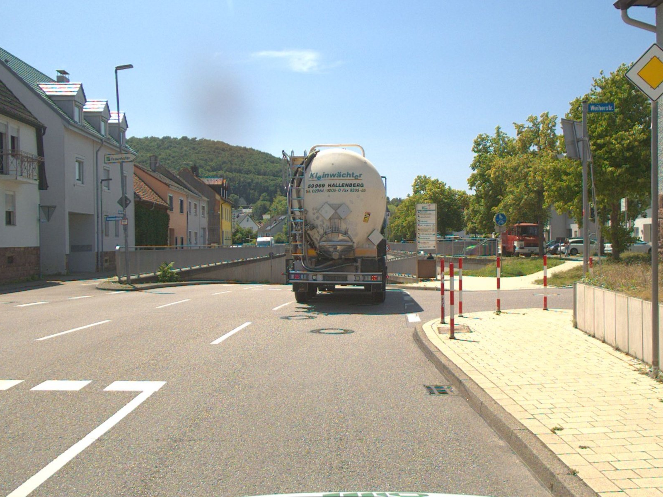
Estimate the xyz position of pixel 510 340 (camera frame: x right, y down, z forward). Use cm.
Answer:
(257, 126, 957)

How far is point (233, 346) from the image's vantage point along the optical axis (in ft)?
33.6

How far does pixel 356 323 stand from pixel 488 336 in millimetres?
3792

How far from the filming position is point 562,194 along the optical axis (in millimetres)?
29405

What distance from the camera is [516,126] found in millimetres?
43926

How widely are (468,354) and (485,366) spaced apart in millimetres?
832

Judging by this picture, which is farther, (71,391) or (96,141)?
(96,141)

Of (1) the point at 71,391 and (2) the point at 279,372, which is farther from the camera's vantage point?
(2) the point at 279,372

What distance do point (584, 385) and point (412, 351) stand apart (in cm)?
344

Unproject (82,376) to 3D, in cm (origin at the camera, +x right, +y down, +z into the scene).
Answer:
(-288, 142, 779)

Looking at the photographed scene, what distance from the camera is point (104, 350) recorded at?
9739 mm

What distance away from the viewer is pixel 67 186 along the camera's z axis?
118 ft

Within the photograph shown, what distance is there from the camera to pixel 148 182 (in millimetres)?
60287

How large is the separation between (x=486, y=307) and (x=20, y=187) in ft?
75.0

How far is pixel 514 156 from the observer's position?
147 ft

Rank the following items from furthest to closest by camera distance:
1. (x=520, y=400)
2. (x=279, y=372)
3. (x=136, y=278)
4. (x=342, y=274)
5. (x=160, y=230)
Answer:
(x=160, y=230), (x=136, y=278), (x=342, y=274), (x=279, y=372), (x=520, y=400)

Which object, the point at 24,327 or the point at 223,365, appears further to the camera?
the point at 24,327

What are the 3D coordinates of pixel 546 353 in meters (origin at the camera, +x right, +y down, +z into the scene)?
(2.72, 1.27, 8.45)

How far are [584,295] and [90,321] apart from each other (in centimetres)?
939

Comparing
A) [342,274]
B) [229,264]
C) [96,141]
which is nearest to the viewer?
[342,274]

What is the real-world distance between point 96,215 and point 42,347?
3217 centimetres

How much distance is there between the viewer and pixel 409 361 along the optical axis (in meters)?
9.02

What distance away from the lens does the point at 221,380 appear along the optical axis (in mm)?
7633
